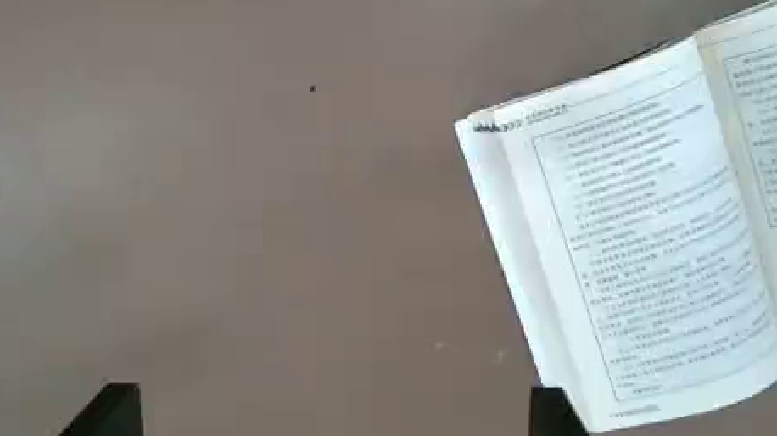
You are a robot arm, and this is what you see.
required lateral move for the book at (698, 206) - right
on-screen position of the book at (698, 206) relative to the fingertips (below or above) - above
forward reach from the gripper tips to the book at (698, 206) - 26.1 centimetres
